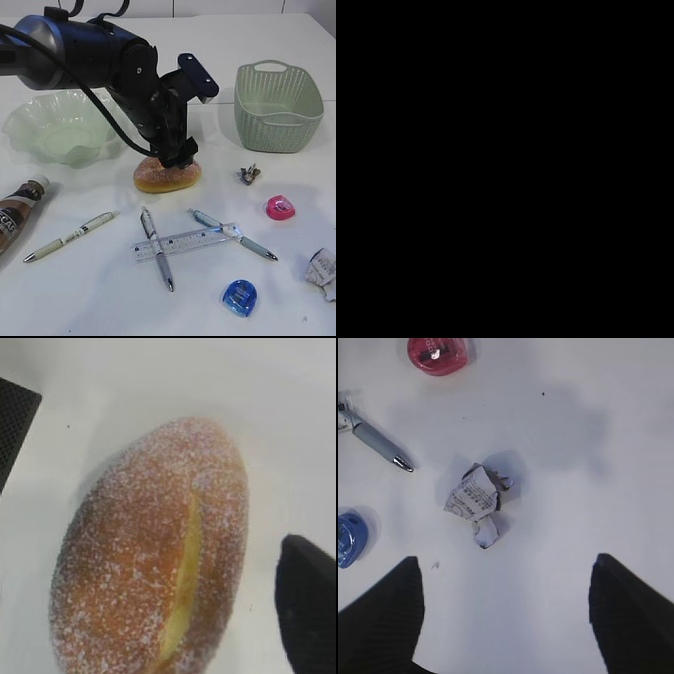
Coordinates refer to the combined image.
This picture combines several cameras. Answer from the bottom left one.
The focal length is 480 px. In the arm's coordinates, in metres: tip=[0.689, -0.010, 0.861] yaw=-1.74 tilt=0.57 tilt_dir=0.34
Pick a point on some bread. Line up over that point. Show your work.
Bread: pixel (150, 556)
Where the gripper would land: (162, 558)
Offset right in the image ≈ -0.003 m
Offset up in the image ≈ 0.000 m
Image right, in the arm's axes = (cos(yaw), sin(yaw)) = (cos(-1.74), sin(-1.74)) = (-0.168, -0.986)
Image up, in the arm's axes = (-sin(yaw), cos(yaw)) = (0.986, -0.168)
Move = offset right × image right + offset up × image up = -0.003 × (-0.168, -0.986) + 0.000 × (0.986, -0.168) = (0.001, 0.003) m
Target = tip + move = (0.689, -0.010) + (0.001, 0.003) = (0.690, -0.007) m
Distance to move = √(0.001² + 0.003²) = 0.003 m
Lined up to begin with (within 0.02 m)? 0.003 < 0.02, so yes
